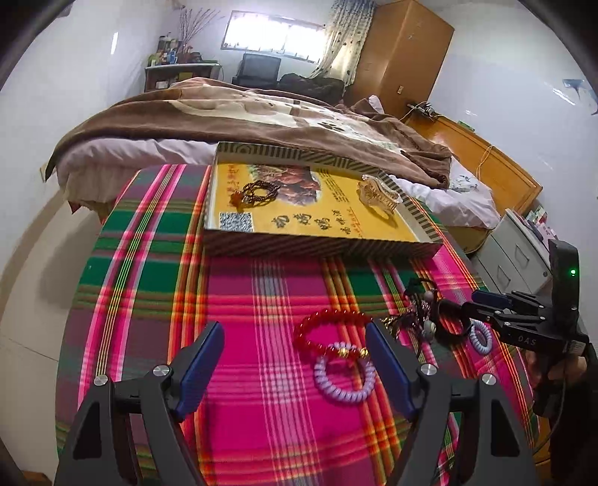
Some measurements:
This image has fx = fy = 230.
<question>What's the range from the camera to the brown blanket located at x=224, y=111 in cm? Round it.</question>
<answer>69</answer>
<question>From the camera's point of view, which is nearer: the table located at x=157, y=261 or the striped shallow box located at x=321, y=245?</question>
<answer>table</answer>
<question>Camera distance of the spot at x=295, y=69 in cm? Round it.</question>
<answer>189</answer>
